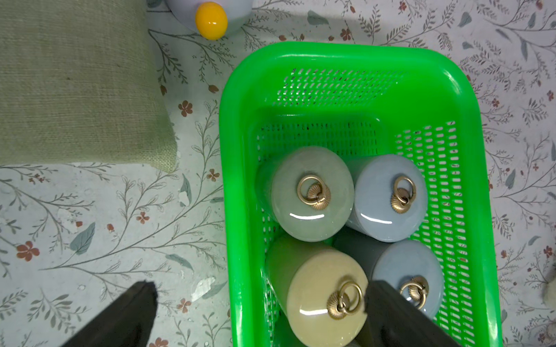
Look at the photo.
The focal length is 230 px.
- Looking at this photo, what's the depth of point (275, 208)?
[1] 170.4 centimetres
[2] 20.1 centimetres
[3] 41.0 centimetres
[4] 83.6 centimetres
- 2
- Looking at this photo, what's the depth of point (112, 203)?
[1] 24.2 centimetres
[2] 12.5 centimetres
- 1
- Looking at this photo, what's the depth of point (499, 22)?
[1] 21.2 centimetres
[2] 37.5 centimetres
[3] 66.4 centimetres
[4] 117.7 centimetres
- 2
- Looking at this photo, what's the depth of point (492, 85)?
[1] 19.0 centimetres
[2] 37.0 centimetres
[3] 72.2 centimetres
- 2
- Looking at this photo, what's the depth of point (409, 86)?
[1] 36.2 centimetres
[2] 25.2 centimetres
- 2
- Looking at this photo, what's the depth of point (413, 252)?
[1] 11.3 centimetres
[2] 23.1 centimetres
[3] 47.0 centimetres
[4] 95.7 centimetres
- 2
